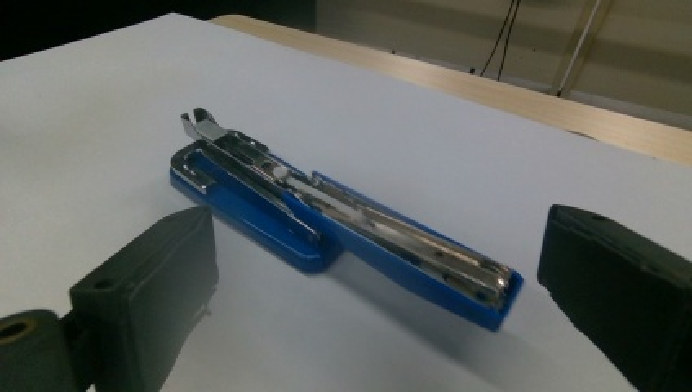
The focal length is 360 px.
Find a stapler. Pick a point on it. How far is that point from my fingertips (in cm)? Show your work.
Where the fingertips would meet: at (373, 216), depth ≈ 11.2 cm
Stapler: at (327, 216), depth ≈ 16.8 cm
Forward = object depth - fingertip depth = 16.8 - 11.2 = 5.6 cm
Right of the fingertips ≈ -1.7 cm
Down from the fingertips ≈ 0.3 cm
Distance = sqrt(forward^2 + right^2 + down^2) = sqrt(5.6^2 + (-1.7)^2 + 0.3^2) = 5.9 cm
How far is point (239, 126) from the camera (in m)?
0.286
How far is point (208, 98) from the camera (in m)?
0.320
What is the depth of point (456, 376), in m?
0.144
